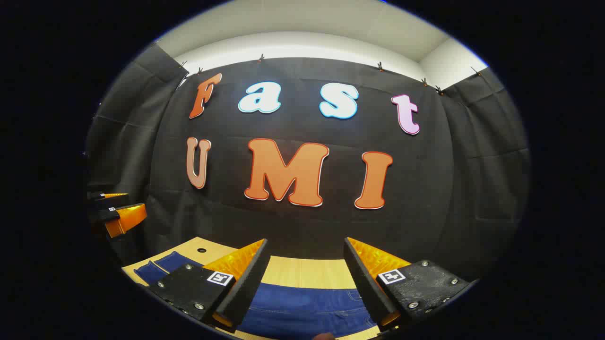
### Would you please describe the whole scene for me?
A round, wide-angle view shows black fabric-like curtains hung around a light wooden surface with dark blue material on it. Colourful letters on the backdrop spell "Fast UMI", and two orange and black gripper fingers with square markers reach in from the bottom. Part of another orange and black device is visible at the left.

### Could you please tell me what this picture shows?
It is a fisheye view of a gripper's two fingers in front of a black backdrop with large letters reading "Fast UMI".

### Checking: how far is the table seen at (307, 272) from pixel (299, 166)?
59 centimeters

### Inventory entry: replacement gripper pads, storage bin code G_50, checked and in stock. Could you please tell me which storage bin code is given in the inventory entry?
The storage bin code is G_50.

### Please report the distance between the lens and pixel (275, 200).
67 centimeters

